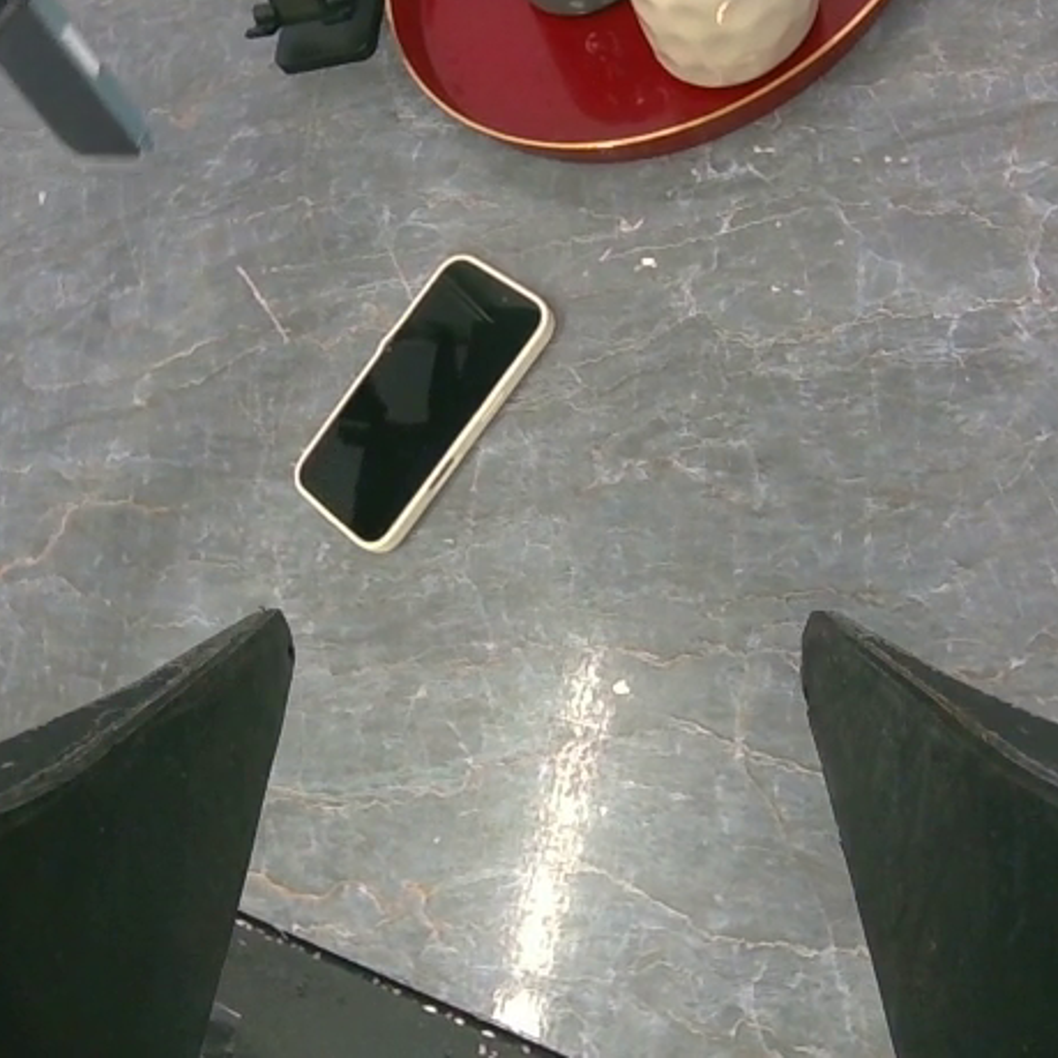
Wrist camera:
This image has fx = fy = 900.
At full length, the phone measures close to 153 mm.
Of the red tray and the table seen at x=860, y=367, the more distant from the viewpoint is the red tray.
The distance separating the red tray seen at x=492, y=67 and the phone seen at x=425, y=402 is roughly 199 mm.
